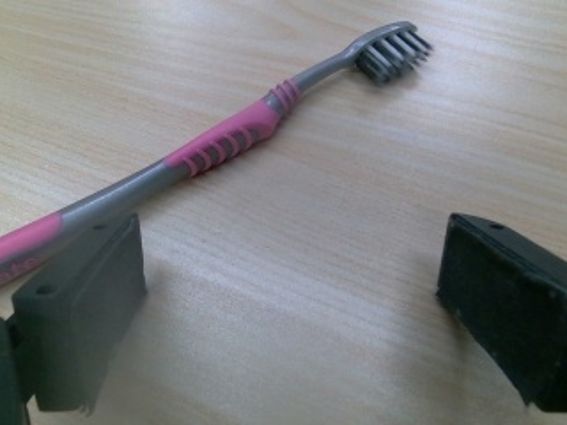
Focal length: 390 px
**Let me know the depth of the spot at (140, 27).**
approximately 0.154 meters

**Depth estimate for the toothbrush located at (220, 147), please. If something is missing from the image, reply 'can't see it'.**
approximately 0.115 meters

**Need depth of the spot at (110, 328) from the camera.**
approximately 0.072 meters

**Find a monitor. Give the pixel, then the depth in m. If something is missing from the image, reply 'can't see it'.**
can't see it

